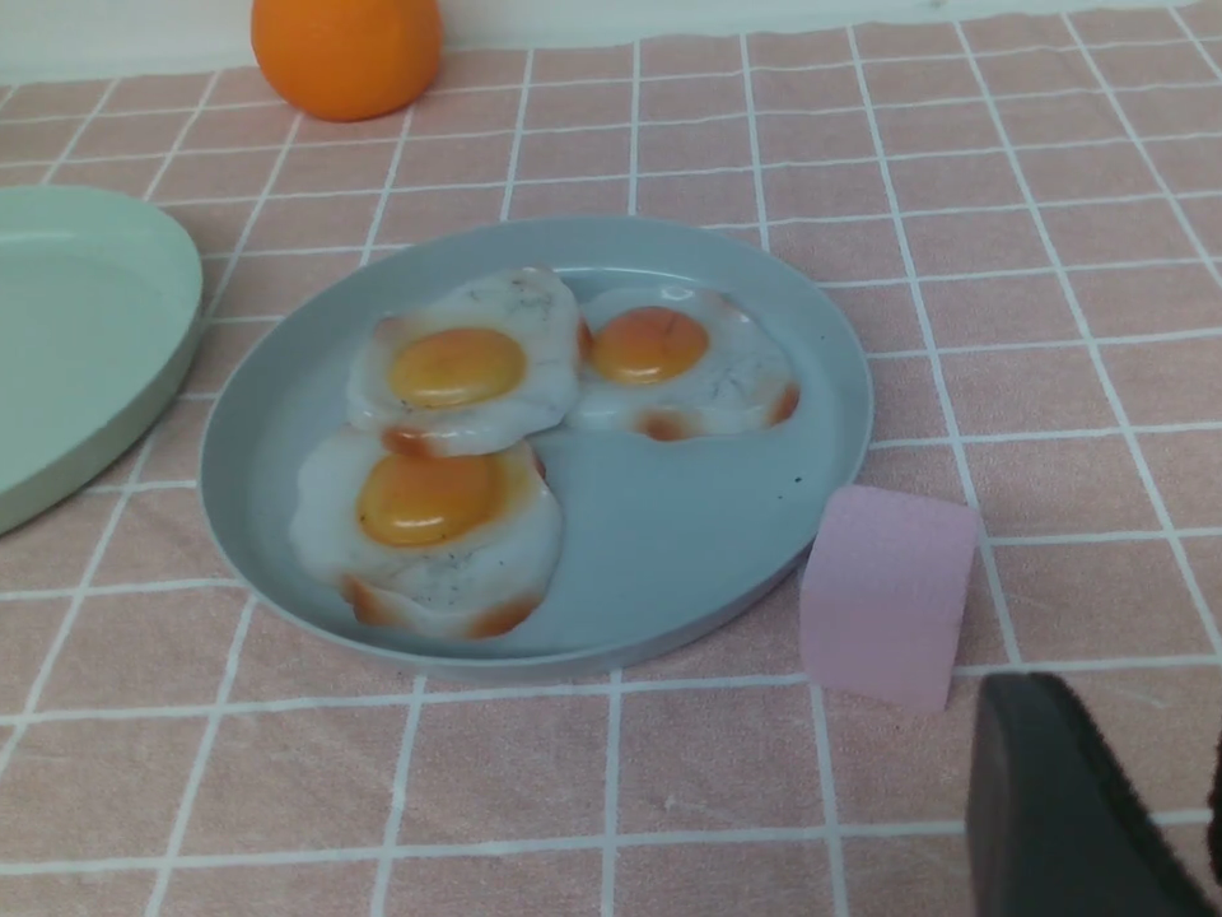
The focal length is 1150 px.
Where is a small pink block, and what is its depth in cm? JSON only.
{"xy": [887, 594], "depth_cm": 24.8}
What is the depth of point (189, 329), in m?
0.363
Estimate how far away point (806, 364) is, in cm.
35.0
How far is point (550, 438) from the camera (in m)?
0.332
